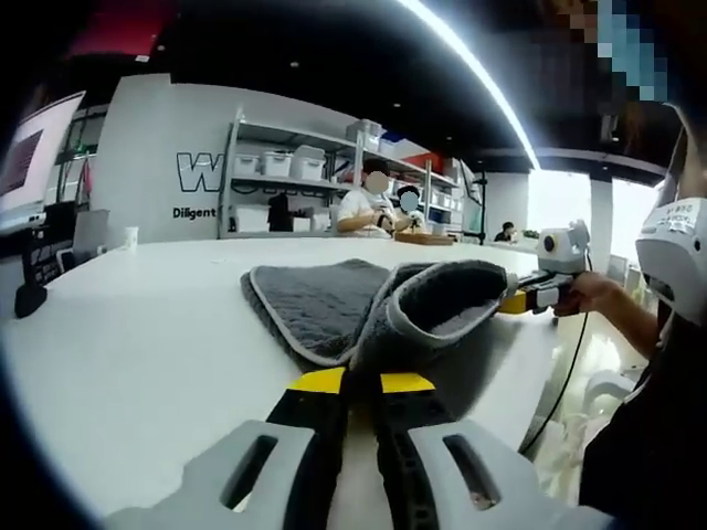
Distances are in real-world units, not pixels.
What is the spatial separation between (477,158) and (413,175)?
219.9cm

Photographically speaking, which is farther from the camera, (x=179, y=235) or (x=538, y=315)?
(x=179, y=235)

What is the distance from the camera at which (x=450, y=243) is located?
145.9cm

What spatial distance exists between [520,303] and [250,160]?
2486 millimetres

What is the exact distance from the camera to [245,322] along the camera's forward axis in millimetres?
215

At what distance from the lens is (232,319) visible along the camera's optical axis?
8.60 inches

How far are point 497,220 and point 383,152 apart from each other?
11.464ft

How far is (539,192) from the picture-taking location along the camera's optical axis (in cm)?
406.9

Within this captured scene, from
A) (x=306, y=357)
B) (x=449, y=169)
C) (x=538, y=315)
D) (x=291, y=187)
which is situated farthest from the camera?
(x=449, y=169)

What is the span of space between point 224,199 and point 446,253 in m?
1.887

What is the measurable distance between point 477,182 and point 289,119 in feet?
7.979

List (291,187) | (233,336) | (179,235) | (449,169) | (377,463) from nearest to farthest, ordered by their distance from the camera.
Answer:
(377,463), (233,336), (179,235), (291,187), (449,169)

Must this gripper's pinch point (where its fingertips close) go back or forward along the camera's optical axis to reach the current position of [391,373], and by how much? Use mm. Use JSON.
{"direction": "back", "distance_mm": 28}

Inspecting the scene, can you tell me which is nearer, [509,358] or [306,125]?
[509,358]

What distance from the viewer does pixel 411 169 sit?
3.509 metres

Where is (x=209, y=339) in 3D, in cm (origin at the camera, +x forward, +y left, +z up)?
(17.2, 13.2, -6.7)

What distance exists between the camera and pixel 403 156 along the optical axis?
13.473 feet

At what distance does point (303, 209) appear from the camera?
9.801ft

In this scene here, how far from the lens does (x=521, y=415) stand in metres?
0.100

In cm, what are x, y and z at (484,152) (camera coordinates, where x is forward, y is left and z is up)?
(432.7, -282.7, 249.3)

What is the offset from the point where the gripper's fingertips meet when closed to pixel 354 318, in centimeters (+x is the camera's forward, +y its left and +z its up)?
(9.2, 0.1, 0.0)

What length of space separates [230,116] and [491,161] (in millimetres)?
5402

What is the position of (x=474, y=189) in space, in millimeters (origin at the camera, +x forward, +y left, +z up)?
(2019, -1129, 726)

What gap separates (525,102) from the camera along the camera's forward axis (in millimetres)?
2262

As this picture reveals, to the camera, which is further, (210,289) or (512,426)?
(210,289)

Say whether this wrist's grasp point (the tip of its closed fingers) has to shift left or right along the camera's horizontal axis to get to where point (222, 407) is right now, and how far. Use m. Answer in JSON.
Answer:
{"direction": "left", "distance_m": 0.077}

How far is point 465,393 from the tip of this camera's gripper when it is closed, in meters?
0.085
